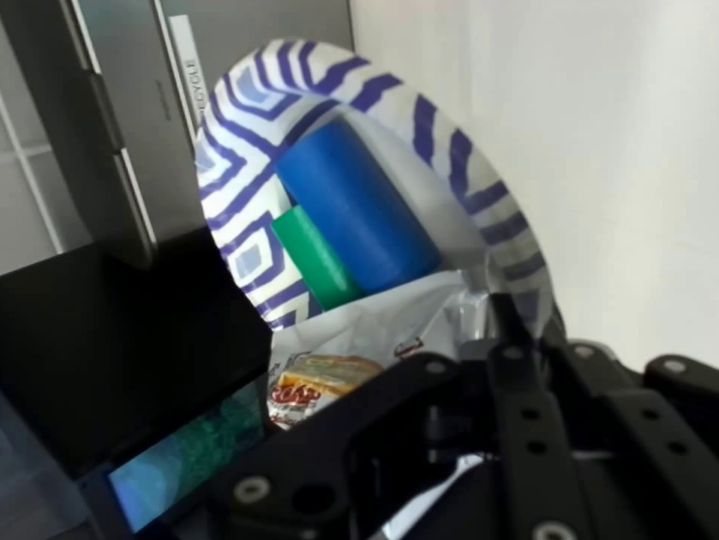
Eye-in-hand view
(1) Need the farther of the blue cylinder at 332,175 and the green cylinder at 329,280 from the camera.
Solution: The green cylinder.
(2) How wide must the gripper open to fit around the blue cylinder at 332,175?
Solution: Roughly 1.2 inches.
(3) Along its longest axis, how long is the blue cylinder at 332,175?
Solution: Roughly 2.3 inches.
